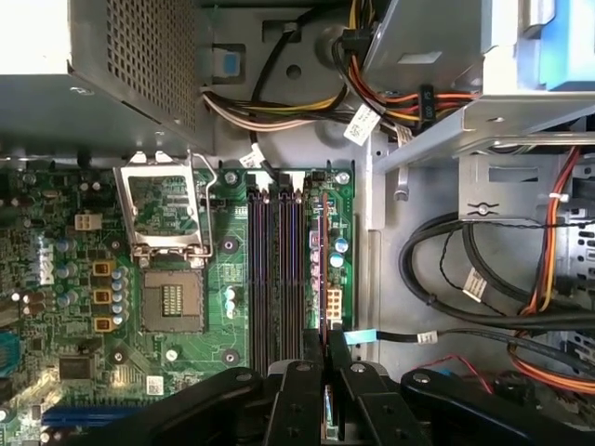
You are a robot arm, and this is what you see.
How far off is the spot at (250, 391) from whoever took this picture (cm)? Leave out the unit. 10.1
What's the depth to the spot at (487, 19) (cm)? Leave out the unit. 8.8
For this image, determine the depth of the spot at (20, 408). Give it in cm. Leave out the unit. 24.7
